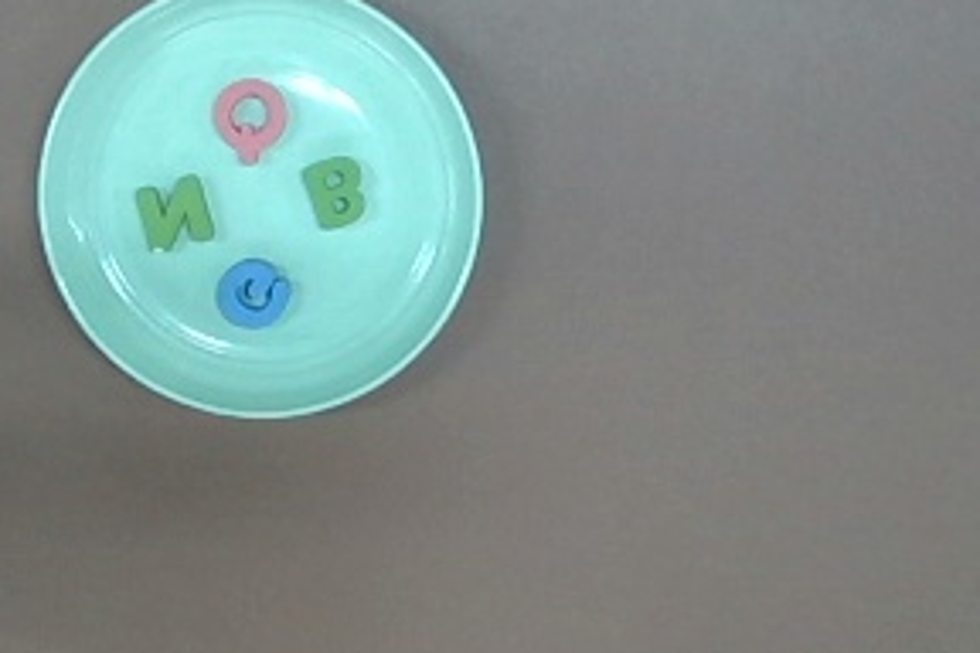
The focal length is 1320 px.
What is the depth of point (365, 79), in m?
0.60
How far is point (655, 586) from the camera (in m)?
0.64
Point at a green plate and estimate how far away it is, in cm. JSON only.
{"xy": [256, 158], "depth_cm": 60.6}
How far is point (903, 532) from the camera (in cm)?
63.1
